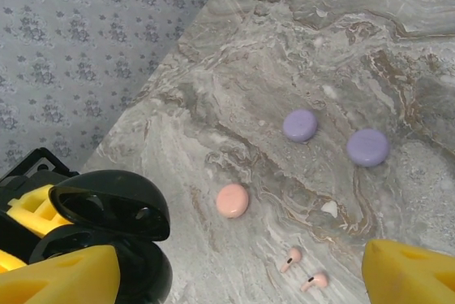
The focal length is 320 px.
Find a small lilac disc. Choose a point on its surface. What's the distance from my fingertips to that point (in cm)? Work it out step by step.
Where the fingertips would meet: pixel (239, 257), depth ≈ 9.3 cm
Small lilac disc: pixel (367, 145), depth ≈ 38.6 cm
Forward = object depth − fingertip depth = 38.6 − 9.3 = 29.3 cm
Right of the fingertips ≈ 16.0 cm
Down from the fingertips ≈ -2.5 cm
Total distance = √(forward² + right² + down²) = √(29.3² + 16.0² + (-2.5)²) = 33.5 cm
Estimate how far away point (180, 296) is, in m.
0.429
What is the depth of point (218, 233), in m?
0.449
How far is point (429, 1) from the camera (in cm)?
46.9
